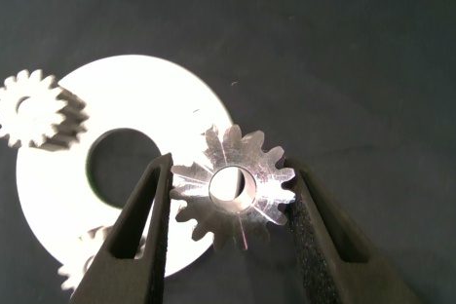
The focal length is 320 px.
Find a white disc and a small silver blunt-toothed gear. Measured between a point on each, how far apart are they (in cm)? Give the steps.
White disc: at (145, 96), depth ≈ 19.1 cm
Small silver blunt-toothed gear: at (41, 116), depth ≈ 16.9 cm
Gap in the image plane ≈ 5.5 cm
Depth gap = 19.1 − 16.9 = 2.2 cm
Distance = √(gap in the image plane² + depth gap²) = √(5.5² + 2.2²) = 5.9 cm
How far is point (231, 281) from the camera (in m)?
0.19
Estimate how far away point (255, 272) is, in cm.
19.1
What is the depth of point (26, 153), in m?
0.19
